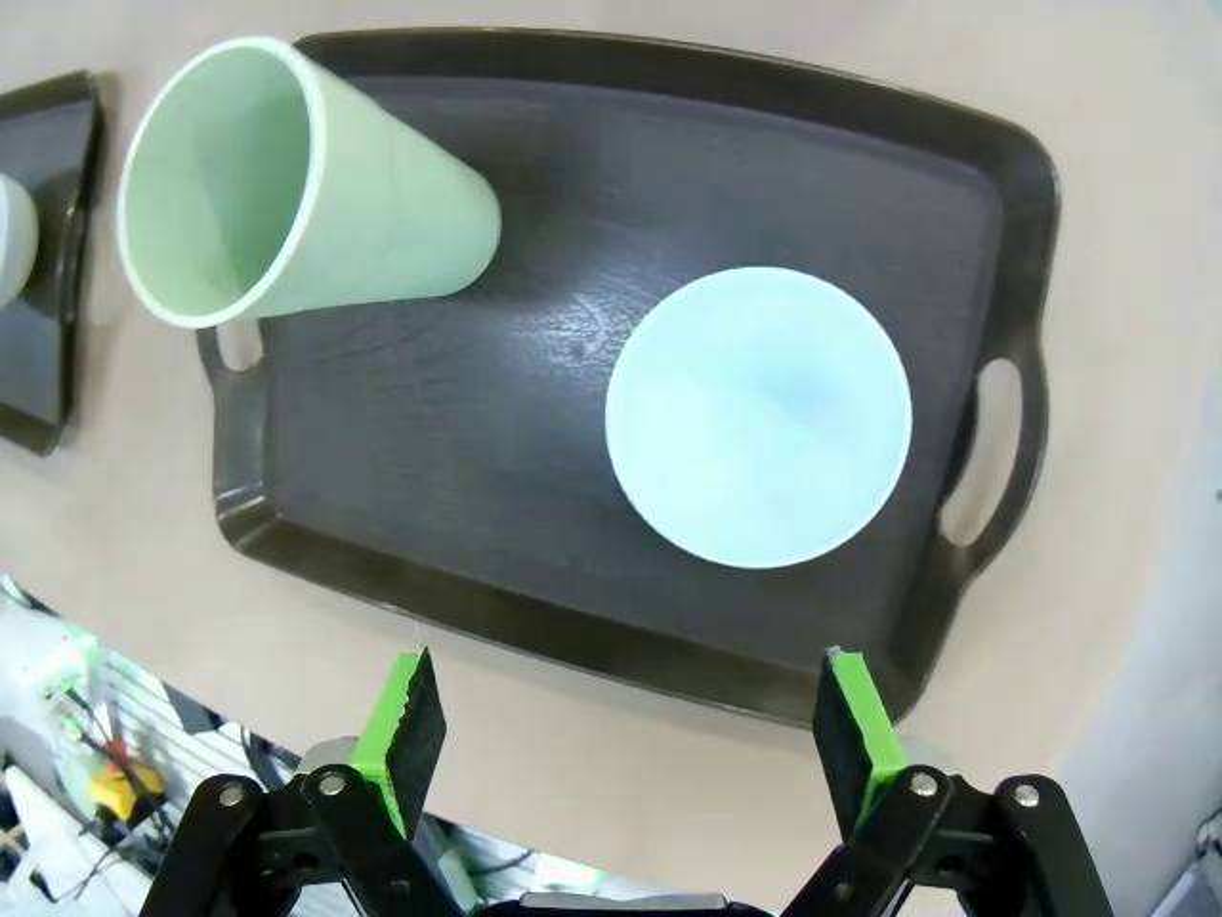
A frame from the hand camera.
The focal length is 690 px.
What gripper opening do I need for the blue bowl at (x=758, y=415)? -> Approximately 11.4 cm.
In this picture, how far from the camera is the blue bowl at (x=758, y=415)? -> That's 25.2 cm.
